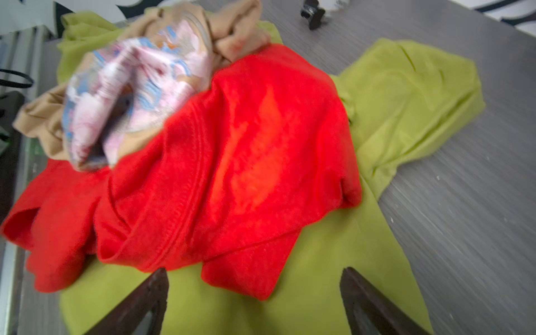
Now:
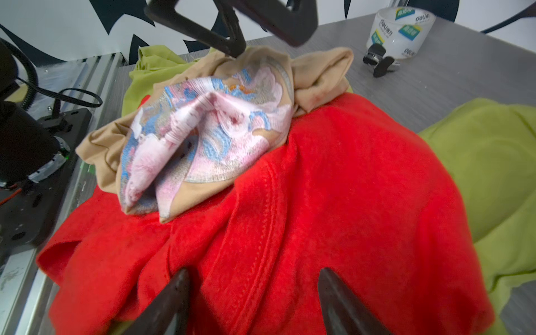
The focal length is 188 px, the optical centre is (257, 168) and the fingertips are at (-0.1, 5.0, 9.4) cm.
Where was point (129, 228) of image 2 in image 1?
[85, 183]
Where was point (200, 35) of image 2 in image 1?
out of view
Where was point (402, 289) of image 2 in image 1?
[301, 180]
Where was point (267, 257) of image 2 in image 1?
[200, 175]
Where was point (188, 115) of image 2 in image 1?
[116, 71]
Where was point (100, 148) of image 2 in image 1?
[40, 120]
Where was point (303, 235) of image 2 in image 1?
[229, 157]
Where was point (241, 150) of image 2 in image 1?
[169, 96]
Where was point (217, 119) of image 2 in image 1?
[145, 73]
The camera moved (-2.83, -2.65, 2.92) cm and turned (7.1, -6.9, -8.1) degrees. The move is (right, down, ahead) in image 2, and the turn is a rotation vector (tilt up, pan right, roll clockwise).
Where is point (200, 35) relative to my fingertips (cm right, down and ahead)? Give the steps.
Match in image 1: out of view, so can't triangulate
Depth ≈ 15.8 cm
Right of the camera ≈ -4.8 cm
Down from the camera ≈ -10.5 cm
Offset = (right, down, depth) - fingertips = (-4.8, -10.5, 15.8) - (-0.1, 5.0, 9.4) = (-4.7, -15.5, 6.4) cm
Is that point where the fingertips would close? no
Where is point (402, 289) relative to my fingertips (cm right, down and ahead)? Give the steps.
Match in image 1: (301, 180)
Lens distortion: small
Corrected for the turn = (301, 180) rotated by (-7.1, 6.9, 8.1) degrees = (323, 213)
Shift in x = 323 - 402 = -79 px
Pixels from centre = 323 - 257 = 66 px
Depth = (focal length * move right - pixels from centre * move ahead) / shift = (188 * (-2.83) - 66 * 2.92) / (-79) = (-532.04 - 192.72) / (-79) = -724.76 / (-79) = 9.2 cm
Right of the camera ≈ 7.2 cm
Down from the camera ≈ 5.5 cm
Offset = (right, down, depth) - fingertips = (7.2, 5.5, 9.2) - (-0.1, 5.0, 9.4) = (7.3, 0.5, -0.2) cm
Is that point where the fingertips would close? no
